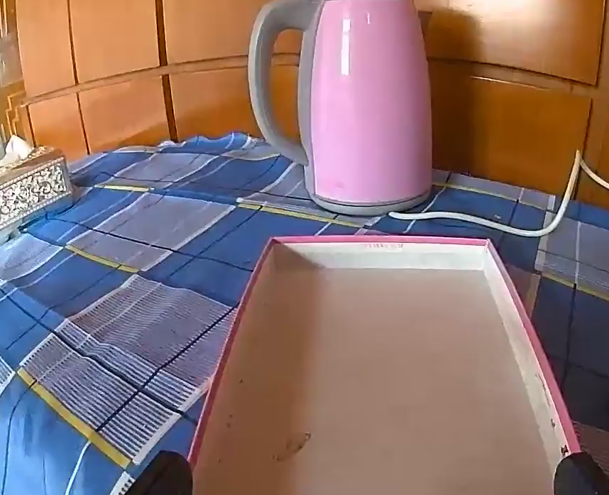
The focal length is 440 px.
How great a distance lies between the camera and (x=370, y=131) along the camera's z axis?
421 mm

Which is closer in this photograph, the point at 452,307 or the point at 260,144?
the point at 452,307

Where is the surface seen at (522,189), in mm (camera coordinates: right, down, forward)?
(271, -82, 501)

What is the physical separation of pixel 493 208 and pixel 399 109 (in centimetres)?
15.6

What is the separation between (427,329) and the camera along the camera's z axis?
0.287 m

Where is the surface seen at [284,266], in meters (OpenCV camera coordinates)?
(-0.016, 0.016, 0.365)

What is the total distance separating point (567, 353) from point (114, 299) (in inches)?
14.73

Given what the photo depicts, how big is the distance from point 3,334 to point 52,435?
16.2 cm

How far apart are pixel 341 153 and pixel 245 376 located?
0.256 m

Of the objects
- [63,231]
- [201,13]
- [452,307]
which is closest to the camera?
[452,307]

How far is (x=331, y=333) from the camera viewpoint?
11.56 inches

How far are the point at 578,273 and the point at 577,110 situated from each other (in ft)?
0.803

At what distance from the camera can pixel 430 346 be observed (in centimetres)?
27.2

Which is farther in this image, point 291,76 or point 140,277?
point 291,76

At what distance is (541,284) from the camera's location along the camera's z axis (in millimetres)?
330

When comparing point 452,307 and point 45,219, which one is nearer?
point 452,307

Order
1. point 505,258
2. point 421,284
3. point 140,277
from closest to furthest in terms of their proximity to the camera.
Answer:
1. point 421,284
2. point 505,258
3. point 140,277

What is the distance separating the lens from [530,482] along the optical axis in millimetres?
173

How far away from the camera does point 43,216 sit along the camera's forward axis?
0.592m

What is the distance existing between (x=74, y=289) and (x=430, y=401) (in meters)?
0.349

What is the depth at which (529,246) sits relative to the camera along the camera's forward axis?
0.384 meters

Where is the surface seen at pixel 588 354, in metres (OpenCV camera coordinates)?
(0.201, 0.070, 0.256)

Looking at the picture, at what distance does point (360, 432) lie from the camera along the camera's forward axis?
0.218 metres
